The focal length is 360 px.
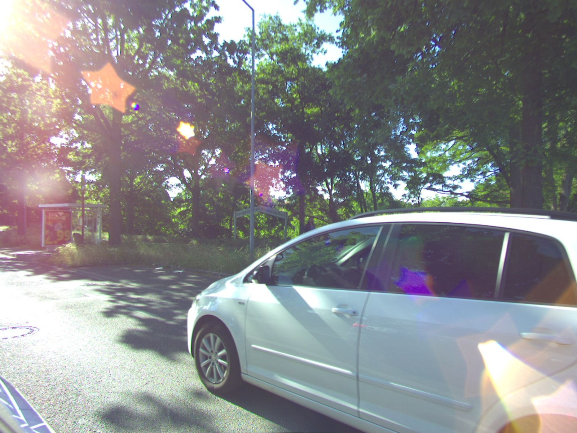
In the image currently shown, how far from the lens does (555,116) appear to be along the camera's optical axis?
15.6ft

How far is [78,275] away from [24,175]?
60.8 feet

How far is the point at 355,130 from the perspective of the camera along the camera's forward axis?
5528 millimetres

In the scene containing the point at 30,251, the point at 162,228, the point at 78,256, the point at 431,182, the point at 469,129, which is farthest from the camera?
the point at 162,228

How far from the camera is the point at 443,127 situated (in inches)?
316

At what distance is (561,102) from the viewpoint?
468 centimetres

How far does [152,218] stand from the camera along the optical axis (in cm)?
3299

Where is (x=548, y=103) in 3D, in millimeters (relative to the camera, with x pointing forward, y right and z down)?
(4565, 3343, -1407)

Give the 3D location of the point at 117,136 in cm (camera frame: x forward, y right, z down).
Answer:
(1483, -701, -316)

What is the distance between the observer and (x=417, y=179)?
2093cm

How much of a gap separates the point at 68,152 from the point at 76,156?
2.55 meters

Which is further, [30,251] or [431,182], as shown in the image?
[431,182]

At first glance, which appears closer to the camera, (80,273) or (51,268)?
(80,273)

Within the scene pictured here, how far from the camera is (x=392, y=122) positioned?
15.2 feet

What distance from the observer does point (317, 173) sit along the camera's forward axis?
15290 millimetres

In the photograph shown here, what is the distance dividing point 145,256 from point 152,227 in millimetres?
19586

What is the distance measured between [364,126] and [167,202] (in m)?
33.2

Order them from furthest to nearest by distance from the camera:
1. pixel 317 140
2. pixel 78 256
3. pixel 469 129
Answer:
pixel 317 140
pixel 78 256
pixel 469 129

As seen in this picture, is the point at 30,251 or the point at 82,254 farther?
the point at 30,251

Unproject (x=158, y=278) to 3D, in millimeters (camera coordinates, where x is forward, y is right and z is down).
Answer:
(10227, -3660, 1694)

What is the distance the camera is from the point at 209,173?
25.4 m

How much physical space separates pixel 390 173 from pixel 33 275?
21359mm

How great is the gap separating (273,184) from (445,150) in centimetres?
1559
